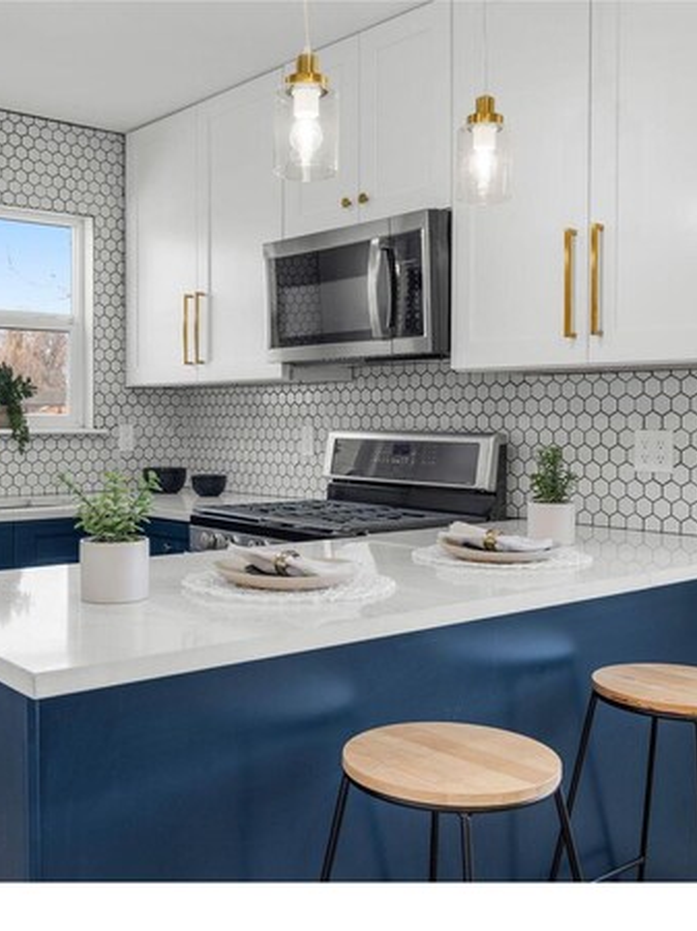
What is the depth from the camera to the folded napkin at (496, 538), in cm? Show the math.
Opposite edges: (444, 530), (549, 551)
Actual span across the view ≈ 23.3 cm
Span in the image = √((549 - 444)² + (551 - 530)²) = 107 px
Focal length ≈ 1040 px
Depth = focal length × actual span / span in the image = 1040 × 23.3 / 107 = 226.5 cm
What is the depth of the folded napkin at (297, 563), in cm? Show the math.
Opposite edges: (232, 556), (351, 567)
Actual span across the view ≈ 21.7 cm
Span in the image = √((351 - 232)² + (567 - 556)²) = 120 px
Depth = focal length × actual span / span in the image = 1040 × 21.7 / 120 = 188.1 cm
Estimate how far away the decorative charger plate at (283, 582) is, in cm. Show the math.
Opposite edges: (217, 573), (348, 581)
Actual span across the view ≈ 23.5 cm
Span in the image = √((348 - 217)² + (581 - 573)²) = 131 px
Depth = focal length × actual span / span in the image = 1040 × 23.5 / 131 = 186.6 cm
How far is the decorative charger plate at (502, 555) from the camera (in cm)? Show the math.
Opposite edges: (440, 550), (552, 557)
Actual span across the view ≈ 24.0 cm
Span in the image = √((552 - 440)² + (557 - 550)²) = 112 px
Depth = focal length × actual span / span in the image = 1040 × 24.0 / 112 = 222.9 cm
